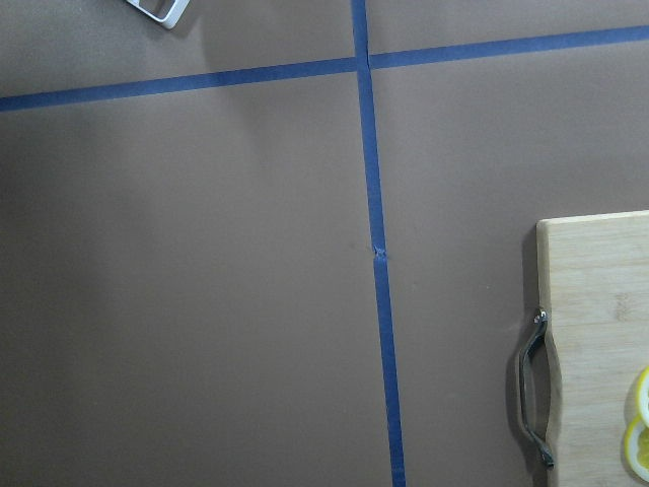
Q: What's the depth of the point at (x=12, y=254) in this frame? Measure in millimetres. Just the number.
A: 354
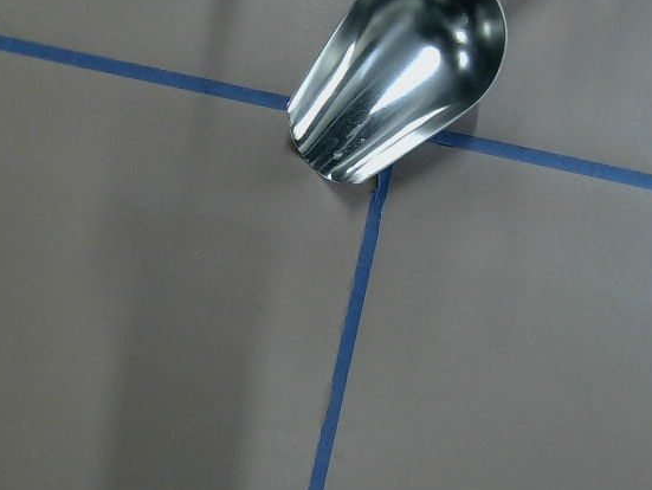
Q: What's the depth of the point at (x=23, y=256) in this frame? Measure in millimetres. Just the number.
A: 371
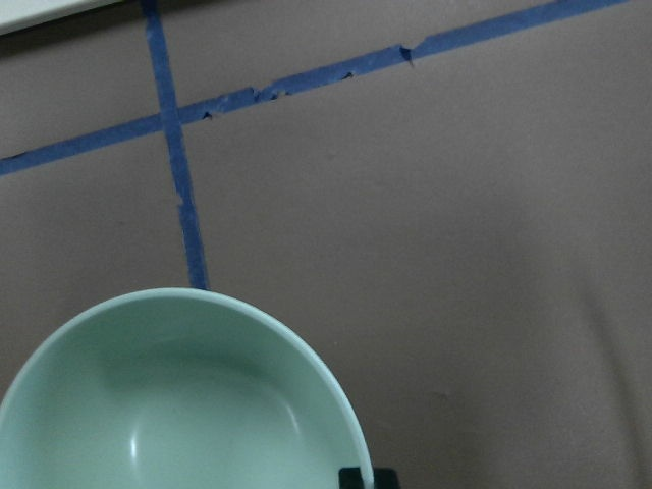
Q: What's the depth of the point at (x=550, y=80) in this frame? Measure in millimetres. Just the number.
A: 221
